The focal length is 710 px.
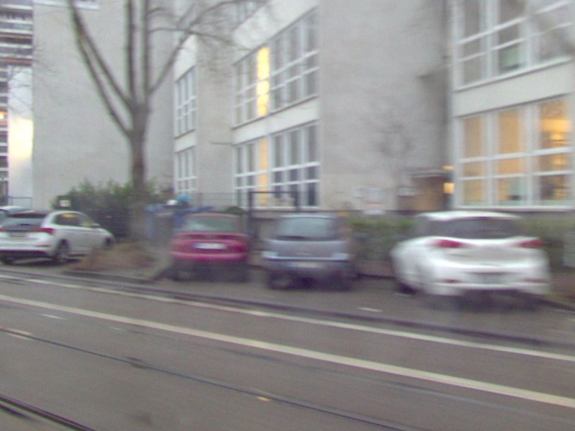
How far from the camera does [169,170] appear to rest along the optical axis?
39.4 metres

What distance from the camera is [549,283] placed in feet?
31.9

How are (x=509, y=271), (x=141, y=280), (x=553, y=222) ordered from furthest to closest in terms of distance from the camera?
(x=553, y=222) → (x=141, y=280) → (x=509, y=271)

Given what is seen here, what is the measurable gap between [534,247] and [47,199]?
104ft

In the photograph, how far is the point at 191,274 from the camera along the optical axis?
575 inches

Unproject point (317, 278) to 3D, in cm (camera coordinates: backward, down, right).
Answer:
(-1270, 109, 54)

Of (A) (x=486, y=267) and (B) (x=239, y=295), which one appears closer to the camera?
(A) (x=486, y=267)

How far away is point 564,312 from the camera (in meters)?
10.1

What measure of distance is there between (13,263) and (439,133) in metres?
14.2

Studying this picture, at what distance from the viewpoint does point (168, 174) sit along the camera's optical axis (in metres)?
39.4

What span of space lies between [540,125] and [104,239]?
13.1 meters

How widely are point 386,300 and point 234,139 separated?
71.1 ft

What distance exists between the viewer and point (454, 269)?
10.1 metres

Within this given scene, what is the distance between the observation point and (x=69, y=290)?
14.0 m

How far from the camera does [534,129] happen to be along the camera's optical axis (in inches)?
744

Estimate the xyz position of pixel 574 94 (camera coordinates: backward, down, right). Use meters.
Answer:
(-17.25, -2.92, 7.18)

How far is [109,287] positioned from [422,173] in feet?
42.8

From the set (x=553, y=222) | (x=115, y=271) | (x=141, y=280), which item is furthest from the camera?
(x=553, y=222)

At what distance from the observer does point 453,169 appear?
24.1 m

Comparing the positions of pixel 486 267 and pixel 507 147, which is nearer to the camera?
pixel 486 267

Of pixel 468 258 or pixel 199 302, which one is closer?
pixel 468 258

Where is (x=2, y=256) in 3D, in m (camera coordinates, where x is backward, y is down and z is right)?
(-18.67, 1.01, -7.34)

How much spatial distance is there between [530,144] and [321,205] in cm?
735
